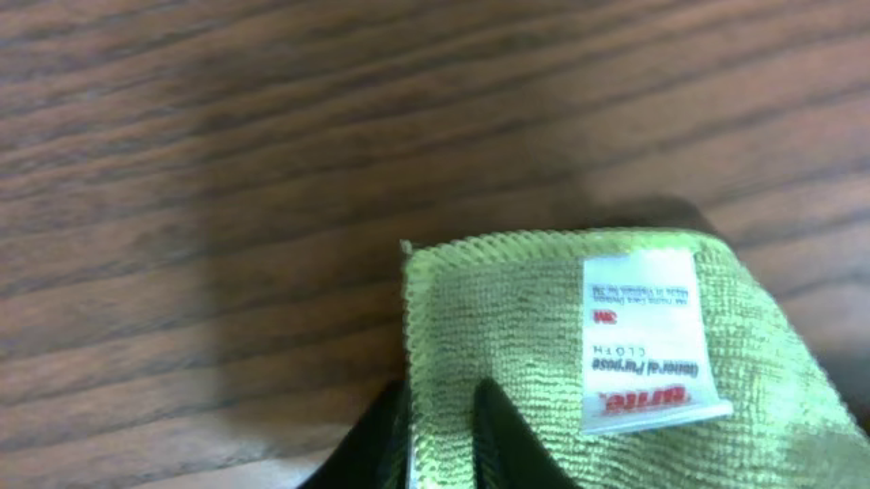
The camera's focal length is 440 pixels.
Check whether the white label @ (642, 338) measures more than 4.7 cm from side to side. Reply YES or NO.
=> NO
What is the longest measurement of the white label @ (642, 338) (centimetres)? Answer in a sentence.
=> That's around 3.7 cm.
